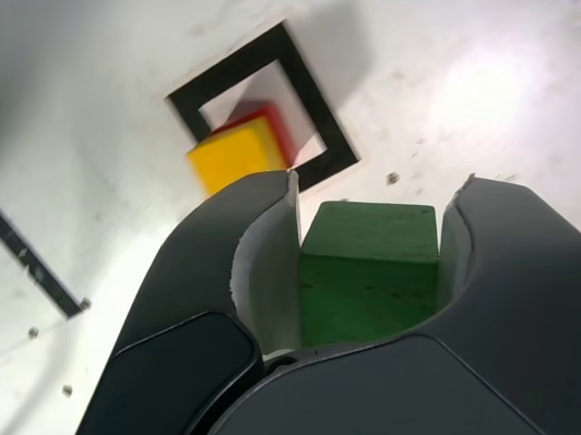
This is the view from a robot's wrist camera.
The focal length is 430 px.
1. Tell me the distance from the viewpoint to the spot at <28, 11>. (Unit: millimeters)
Somewhere near 286mm.
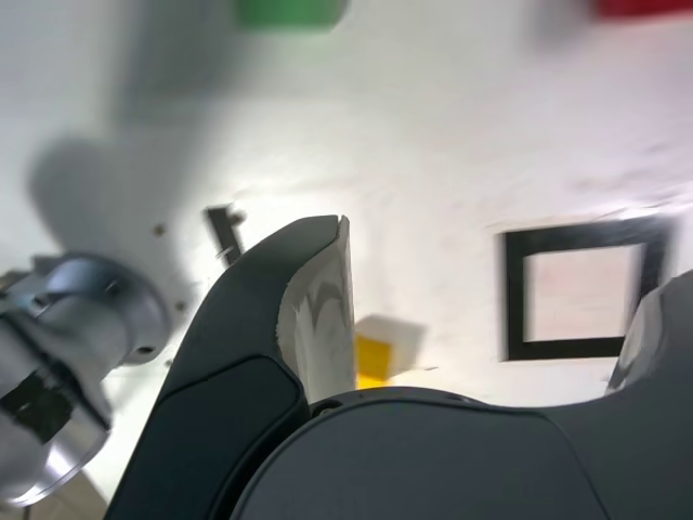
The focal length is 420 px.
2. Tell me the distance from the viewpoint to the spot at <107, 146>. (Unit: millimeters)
Somewhere near 278mm.
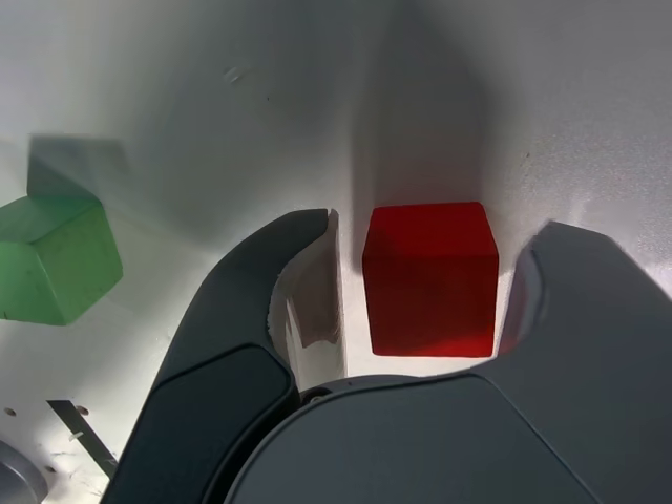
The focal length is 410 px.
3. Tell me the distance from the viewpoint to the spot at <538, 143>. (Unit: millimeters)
Somewhere near 136mm.
